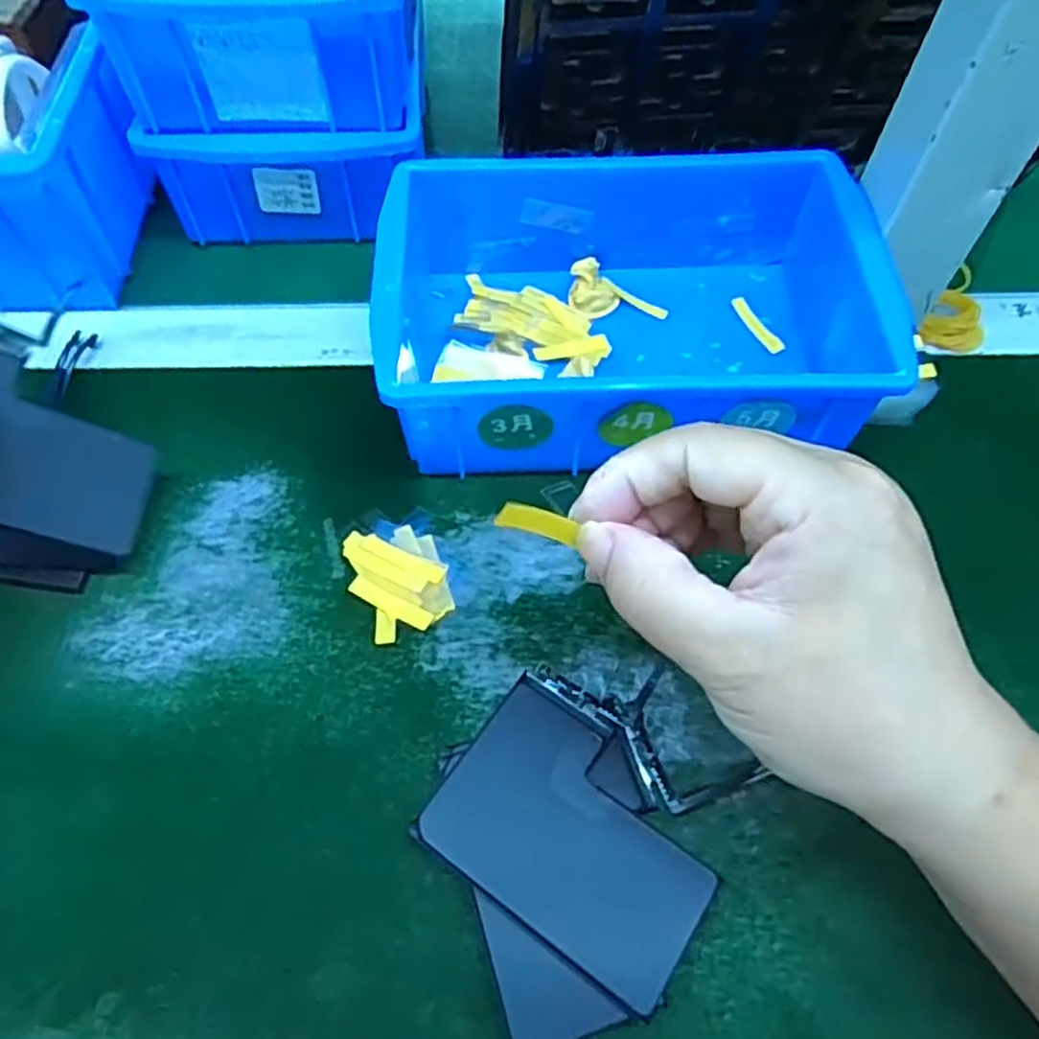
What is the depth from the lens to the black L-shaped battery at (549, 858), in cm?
24.2
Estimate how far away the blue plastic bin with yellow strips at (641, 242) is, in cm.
33.4
